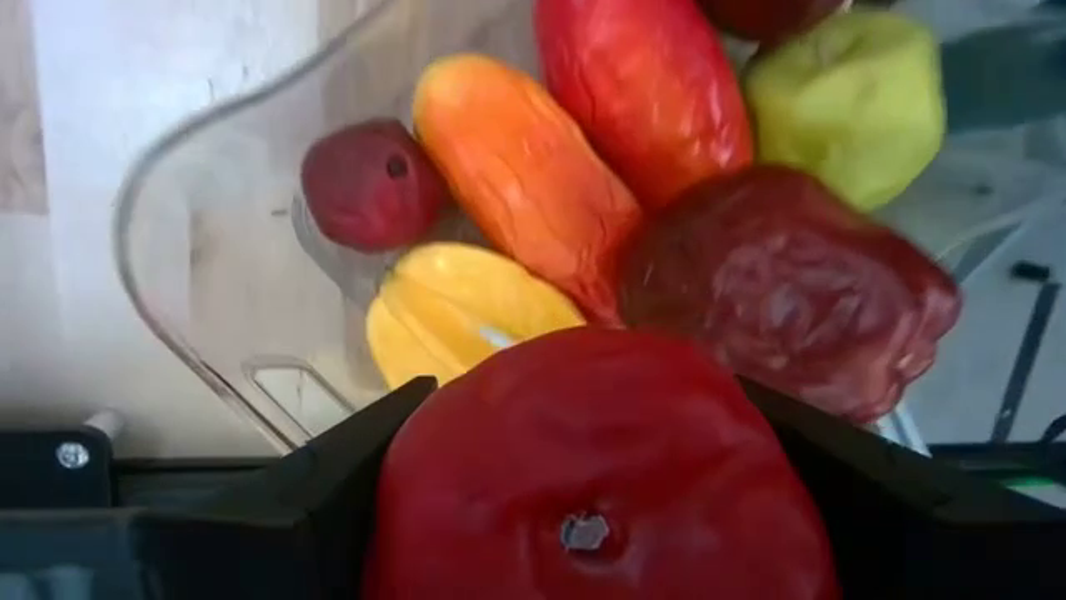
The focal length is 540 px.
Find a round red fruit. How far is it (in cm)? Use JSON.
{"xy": [582, 435], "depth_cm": 6.8}
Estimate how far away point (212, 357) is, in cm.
22.3
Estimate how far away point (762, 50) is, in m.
0.198
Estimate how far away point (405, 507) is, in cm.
6.7
